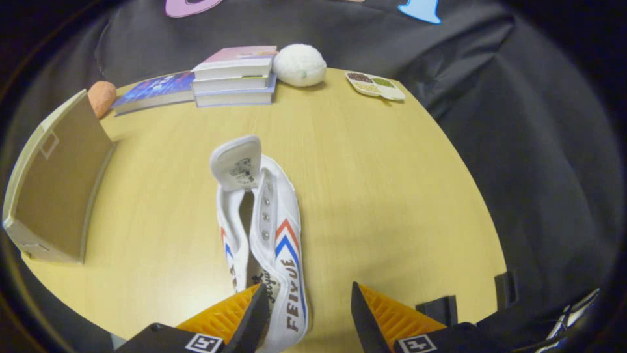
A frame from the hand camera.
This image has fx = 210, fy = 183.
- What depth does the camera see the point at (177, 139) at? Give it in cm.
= 33.2
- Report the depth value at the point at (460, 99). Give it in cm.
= 73.0
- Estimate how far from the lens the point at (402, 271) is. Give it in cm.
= 22.5
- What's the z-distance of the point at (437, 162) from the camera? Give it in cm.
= 38.0
